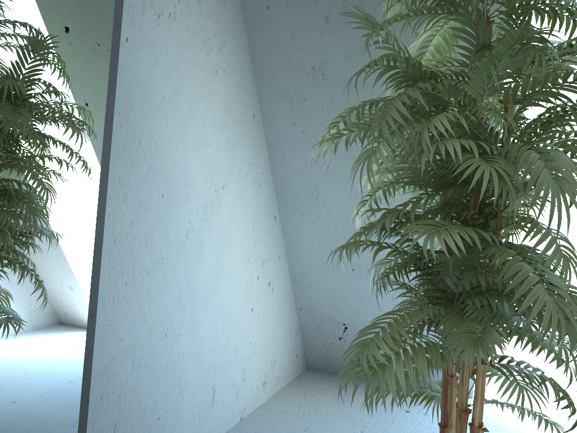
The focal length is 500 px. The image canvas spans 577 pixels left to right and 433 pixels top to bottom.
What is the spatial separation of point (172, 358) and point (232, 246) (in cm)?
61

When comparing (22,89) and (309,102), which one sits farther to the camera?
(309,102)

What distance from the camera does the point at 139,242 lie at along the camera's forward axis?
167 centimetres

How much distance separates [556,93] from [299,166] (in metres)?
1.44

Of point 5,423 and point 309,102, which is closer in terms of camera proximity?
point 5,423

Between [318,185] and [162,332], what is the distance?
3.90 feet

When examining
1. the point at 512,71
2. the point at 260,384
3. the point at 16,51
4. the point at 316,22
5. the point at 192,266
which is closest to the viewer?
the point at 16,51

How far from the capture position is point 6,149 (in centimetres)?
119

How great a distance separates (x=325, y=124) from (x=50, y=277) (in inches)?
59.1

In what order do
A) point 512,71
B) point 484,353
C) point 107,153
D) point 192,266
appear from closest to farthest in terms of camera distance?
point 484,353
point 512,71
point 107,153
point 192,266

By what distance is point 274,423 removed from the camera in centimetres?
255

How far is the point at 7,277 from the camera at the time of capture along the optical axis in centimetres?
122

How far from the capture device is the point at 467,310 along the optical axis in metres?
1.39

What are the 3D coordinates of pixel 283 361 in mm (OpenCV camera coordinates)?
(-33, 895, 3094)

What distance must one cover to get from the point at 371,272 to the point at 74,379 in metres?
1.81

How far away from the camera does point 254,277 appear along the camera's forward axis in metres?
2.59

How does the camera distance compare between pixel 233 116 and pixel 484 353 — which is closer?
pixel 484 353

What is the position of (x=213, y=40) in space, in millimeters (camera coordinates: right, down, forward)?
(-304, -717, 2036)

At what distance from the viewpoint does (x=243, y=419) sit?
257cm

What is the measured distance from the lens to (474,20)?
1.46 meters

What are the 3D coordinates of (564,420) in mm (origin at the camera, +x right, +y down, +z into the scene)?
(1617, 1194, 2930)

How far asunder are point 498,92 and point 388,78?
335 millimetres

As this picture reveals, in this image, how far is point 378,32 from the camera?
4.45ft
